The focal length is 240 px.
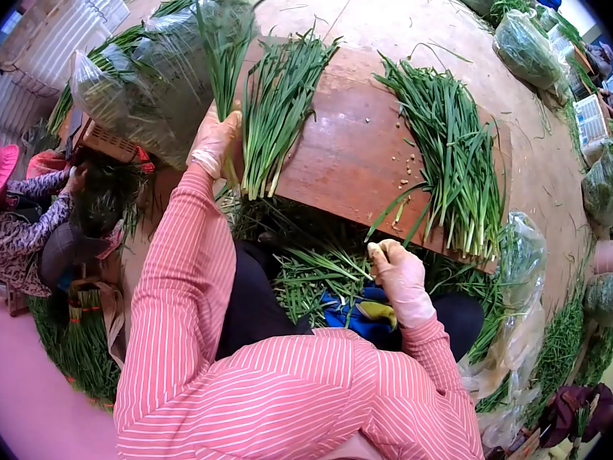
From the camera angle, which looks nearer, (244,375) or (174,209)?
(244,375)

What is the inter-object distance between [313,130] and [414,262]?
32.1cm

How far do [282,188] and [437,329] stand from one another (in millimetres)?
376

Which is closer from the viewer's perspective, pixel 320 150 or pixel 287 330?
pixel 287 330

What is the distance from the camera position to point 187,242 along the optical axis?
0.28 meters

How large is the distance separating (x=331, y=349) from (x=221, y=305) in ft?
0.55

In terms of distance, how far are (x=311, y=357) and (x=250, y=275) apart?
0.18 m

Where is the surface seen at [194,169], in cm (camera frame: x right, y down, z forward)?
(-15.6, -8.5, 29.4)

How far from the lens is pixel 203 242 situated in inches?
12.24

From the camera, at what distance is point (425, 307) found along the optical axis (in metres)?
0.30

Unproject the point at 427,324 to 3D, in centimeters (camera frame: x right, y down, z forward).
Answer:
(17.5, 13.5, 28.8)

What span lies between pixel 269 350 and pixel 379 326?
0.33 meters

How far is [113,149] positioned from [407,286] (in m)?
1.03

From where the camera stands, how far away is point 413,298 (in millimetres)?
302

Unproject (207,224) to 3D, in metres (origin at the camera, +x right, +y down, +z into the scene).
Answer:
(-0.143, -0.008, 0.320)

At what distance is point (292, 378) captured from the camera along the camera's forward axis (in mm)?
197

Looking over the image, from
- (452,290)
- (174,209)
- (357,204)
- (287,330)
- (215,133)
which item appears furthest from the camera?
(452,290)

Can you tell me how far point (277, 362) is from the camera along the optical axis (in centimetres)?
21.3

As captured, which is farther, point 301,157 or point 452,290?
point 452,290

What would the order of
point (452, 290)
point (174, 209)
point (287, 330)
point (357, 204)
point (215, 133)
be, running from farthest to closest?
1. point (452, 290)
2. point (357, 204)
3. point (287, 330)
4. point (215, 133)
5. point (174, 209)

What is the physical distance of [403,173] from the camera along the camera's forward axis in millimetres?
444

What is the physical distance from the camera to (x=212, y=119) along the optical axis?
0.32m

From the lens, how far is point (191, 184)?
285 mm
